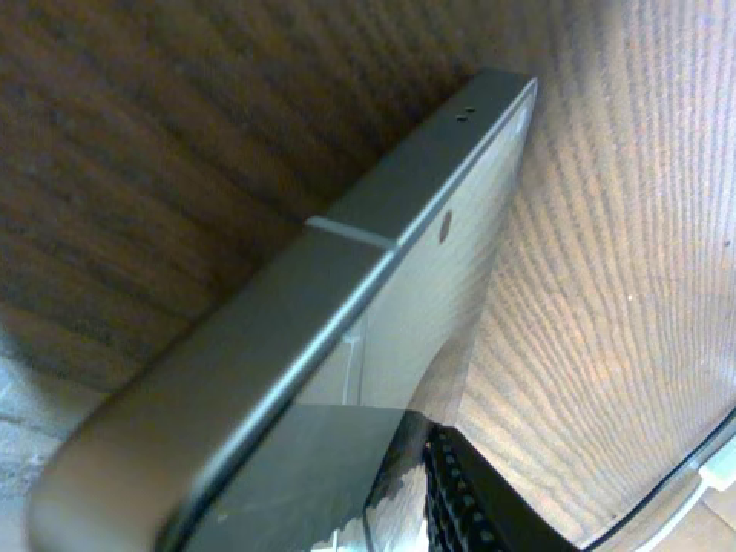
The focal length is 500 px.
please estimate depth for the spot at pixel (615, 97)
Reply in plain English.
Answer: Its depth is about 9.7 centimetres.
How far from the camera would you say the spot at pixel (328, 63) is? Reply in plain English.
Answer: 6.3 centimetres or so.
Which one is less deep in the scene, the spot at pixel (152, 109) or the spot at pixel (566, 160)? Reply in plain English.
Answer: The spot at pixel (152, 109) is closer to the camera.
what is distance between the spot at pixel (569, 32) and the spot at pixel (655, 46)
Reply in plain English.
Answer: The distance is about 2.6 centimetres.
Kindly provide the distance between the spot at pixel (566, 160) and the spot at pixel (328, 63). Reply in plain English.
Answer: My estimate is 5.9 centimetres.
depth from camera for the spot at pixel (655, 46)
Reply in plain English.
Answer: 9.5 centimetres, roughly.
